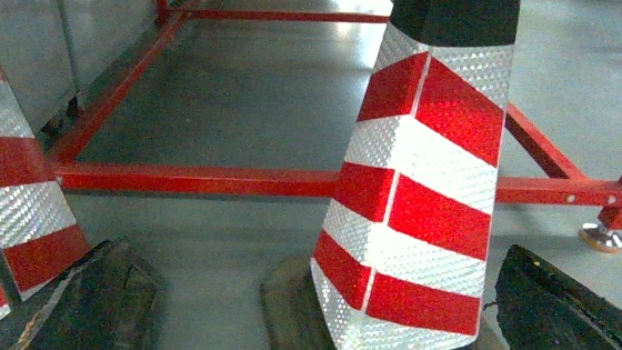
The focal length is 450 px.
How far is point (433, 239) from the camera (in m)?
0.528
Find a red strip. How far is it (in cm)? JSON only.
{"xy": [452, 108], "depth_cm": 46.0}
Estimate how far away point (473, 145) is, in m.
0.483
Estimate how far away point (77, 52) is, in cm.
128.5
